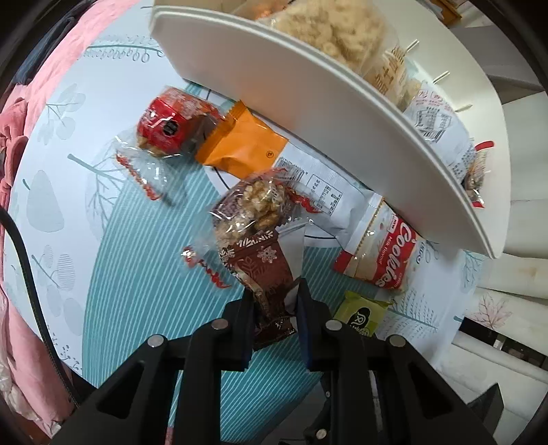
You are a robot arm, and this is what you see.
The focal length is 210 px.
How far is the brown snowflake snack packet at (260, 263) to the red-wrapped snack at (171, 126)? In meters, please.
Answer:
about 0.100 meters
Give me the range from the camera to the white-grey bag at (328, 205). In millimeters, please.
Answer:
about 128 millimeters
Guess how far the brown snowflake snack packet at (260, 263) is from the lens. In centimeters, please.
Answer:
about 10.1 centimeters
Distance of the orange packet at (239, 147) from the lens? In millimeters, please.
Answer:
about 127 millimeters
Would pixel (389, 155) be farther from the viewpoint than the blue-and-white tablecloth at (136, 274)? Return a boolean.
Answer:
false
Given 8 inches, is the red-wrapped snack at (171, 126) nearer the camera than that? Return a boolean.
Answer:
true
